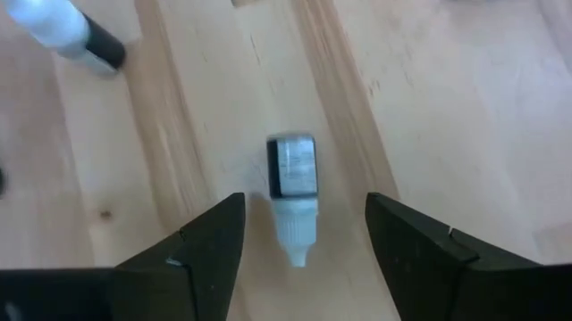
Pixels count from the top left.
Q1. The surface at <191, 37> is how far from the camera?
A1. approximately 13.1cm

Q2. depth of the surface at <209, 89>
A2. approximately 12.9cm

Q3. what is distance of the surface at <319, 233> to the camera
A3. approximately 12.0cm

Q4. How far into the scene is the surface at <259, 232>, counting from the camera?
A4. approximately 12.1cm

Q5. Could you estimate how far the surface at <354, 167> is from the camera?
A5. approximately 12.1cm

